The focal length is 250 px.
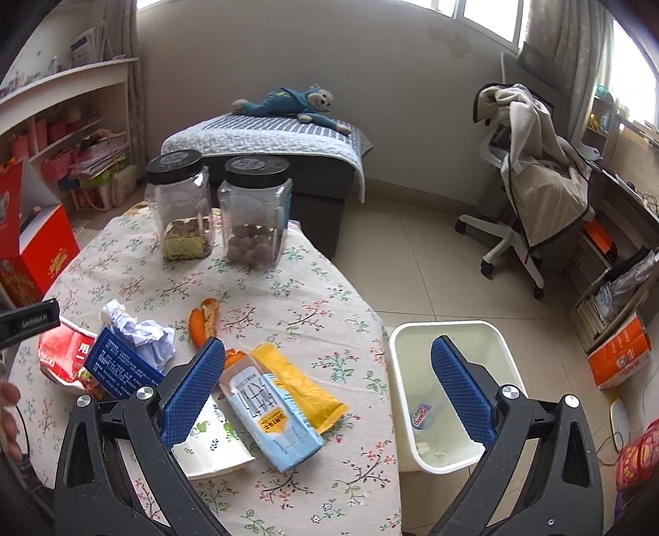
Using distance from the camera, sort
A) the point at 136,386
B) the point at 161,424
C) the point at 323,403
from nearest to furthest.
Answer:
the point at 161,424
the point at 136,386
the point at 323,403

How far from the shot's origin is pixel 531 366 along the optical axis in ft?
2.001

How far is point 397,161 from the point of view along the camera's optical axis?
1.141 m

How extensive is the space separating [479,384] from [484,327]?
373 mm

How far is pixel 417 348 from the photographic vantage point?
375mm

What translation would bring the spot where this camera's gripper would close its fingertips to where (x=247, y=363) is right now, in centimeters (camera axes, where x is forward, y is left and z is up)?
(10.2, 8.3, -5.6)

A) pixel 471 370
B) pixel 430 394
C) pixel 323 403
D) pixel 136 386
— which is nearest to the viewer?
pixel 471 370

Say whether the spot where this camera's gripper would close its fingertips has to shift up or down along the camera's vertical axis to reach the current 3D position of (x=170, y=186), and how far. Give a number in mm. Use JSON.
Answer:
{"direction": "up", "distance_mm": 150}

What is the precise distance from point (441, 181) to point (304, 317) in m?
1.188

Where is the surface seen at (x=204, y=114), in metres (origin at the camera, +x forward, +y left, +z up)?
(0.950, 0.602, 0.748)

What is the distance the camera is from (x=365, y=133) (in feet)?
3.458

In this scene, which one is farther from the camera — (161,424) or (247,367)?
(247,367)

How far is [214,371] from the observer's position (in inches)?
3.72

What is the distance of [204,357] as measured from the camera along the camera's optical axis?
88 mm

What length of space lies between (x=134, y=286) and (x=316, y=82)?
1.047m

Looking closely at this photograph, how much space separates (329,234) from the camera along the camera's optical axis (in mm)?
715

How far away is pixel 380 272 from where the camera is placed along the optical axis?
833 mm

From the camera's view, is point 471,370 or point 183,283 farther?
point 183,283

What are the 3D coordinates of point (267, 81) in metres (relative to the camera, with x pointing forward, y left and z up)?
(0.876, 0.277, 0.830)

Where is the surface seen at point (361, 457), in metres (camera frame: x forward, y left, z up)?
(0.210, -0.033, -0.193)

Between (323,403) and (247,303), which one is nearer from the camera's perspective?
(323,403)

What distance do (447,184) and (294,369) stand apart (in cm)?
128.5

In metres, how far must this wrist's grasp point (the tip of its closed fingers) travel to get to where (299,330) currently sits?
0.198

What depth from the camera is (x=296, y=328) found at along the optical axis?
0.321m

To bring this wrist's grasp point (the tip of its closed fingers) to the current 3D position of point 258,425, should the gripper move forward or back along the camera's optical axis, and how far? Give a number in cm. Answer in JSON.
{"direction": "forward", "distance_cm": 6.5}

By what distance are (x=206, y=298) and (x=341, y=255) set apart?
1.940 ft

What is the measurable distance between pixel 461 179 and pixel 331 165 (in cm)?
96.8
